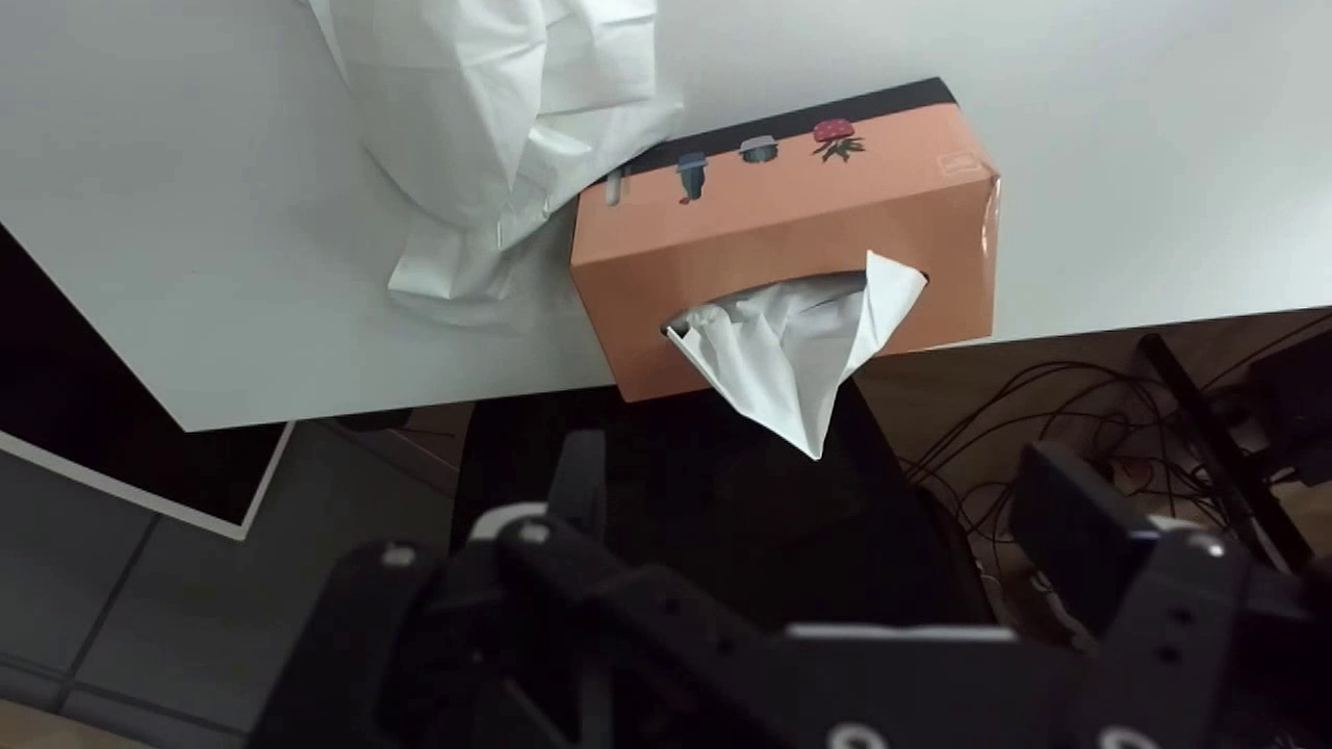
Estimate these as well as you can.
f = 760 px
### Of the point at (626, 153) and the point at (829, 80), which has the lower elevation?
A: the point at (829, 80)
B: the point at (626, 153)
A

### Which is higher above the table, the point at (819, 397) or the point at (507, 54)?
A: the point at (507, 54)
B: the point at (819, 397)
B

